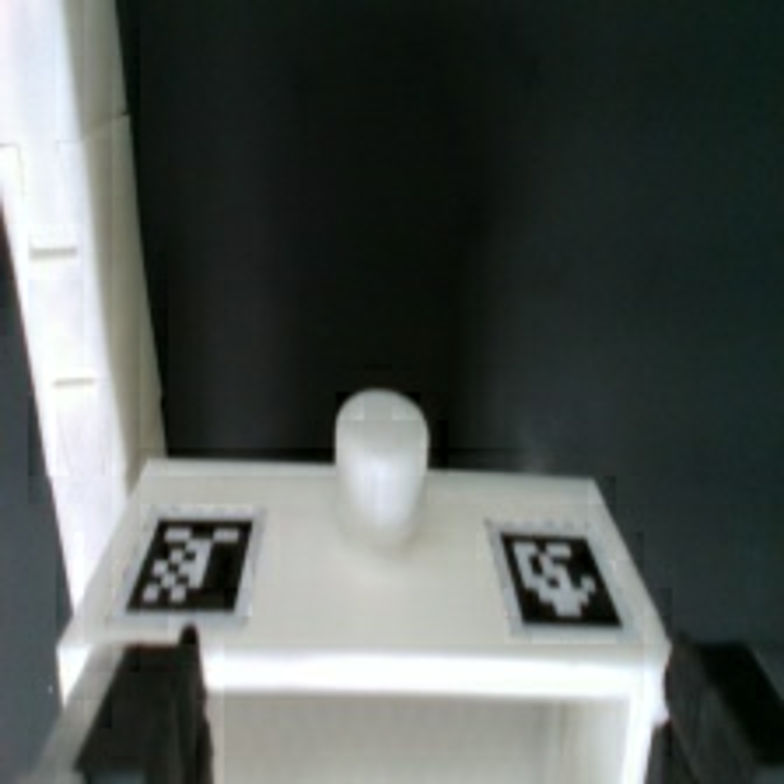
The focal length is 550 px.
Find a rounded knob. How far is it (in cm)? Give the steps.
Position in the image: (383, 439)
Edge pixels: (337, 469), (425, 469)
Span in pixels = 425 - 337 = 88 px
Actual span ≈ 1.7 cm
Distance = focal length × actual span / span in pixels = 550 × 1.7 / 88 = 10.6 cm
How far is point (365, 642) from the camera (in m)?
0.10
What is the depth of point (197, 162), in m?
0.17
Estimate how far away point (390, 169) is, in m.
0.17
